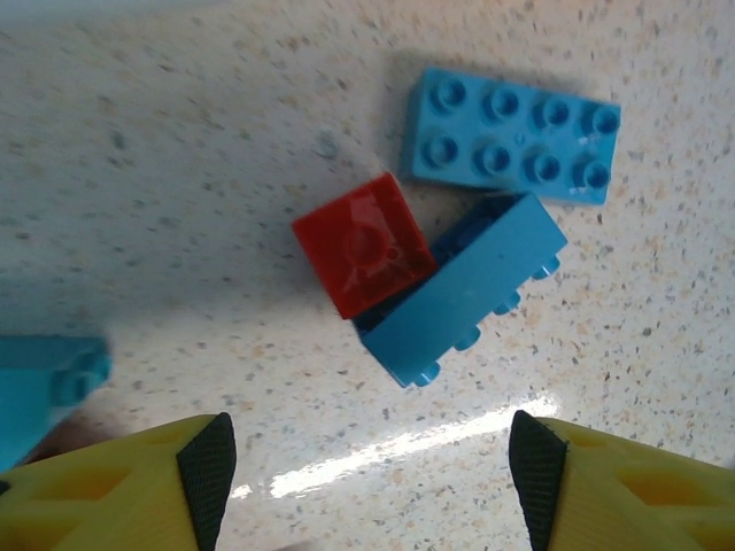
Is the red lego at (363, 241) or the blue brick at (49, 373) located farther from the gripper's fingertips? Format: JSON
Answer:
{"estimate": "blue brick"}
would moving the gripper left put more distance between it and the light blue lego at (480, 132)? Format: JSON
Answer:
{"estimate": true}
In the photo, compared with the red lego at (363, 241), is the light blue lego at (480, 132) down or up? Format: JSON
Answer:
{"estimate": "up"}
